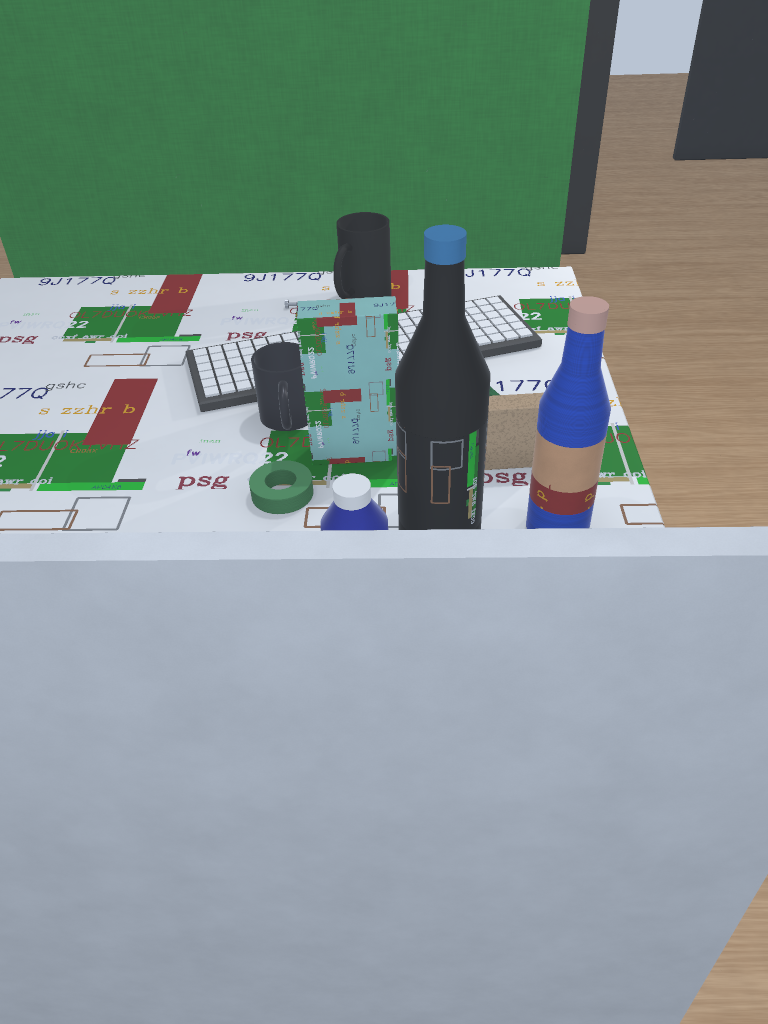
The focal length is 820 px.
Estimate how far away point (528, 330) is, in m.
1.046
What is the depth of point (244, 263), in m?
1.389
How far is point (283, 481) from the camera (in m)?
0.849
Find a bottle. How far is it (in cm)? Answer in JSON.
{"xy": [572, 426], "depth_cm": 67.9}
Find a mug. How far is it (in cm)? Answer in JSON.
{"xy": [280, 386], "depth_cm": 86.9}
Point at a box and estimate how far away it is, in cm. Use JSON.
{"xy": [511, 430], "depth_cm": 82.7}
